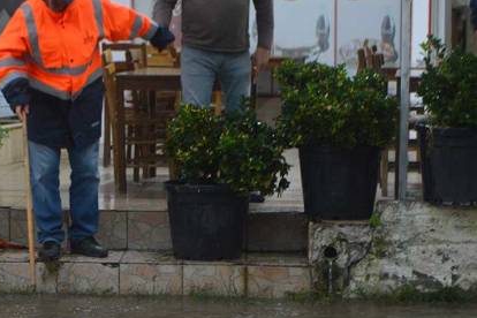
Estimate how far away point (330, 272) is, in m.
15.477
